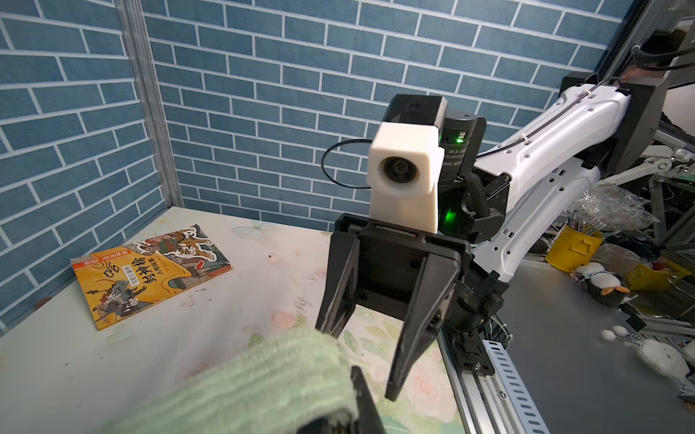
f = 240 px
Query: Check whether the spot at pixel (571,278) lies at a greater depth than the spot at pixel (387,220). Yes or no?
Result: Yes
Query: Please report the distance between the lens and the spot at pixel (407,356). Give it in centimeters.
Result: 12.6cm
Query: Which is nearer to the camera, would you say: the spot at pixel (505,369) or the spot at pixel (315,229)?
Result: The spot at pixel (505,369)
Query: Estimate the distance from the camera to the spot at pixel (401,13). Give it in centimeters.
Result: 49.2cm
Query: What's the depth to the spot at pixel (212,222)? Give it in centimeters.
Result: 66.9cm
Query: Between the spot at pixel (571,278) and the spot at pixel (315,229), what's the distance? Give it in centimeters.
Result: 76.3cm
